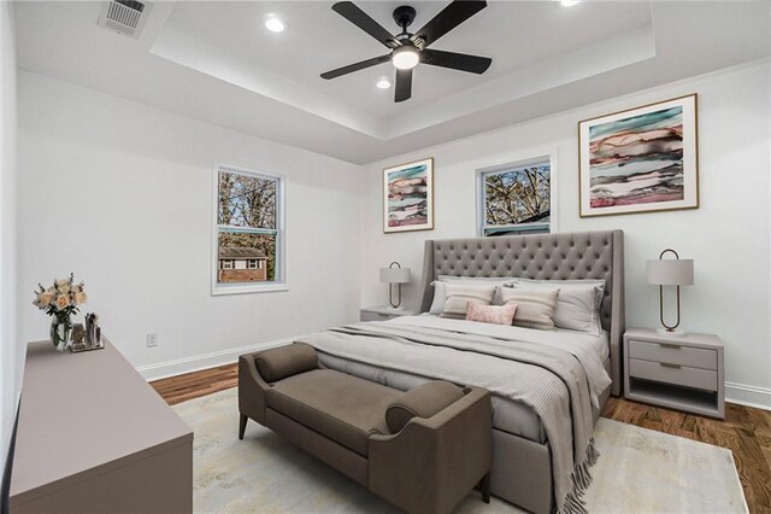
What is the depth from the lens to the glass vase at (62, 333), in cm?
203.3
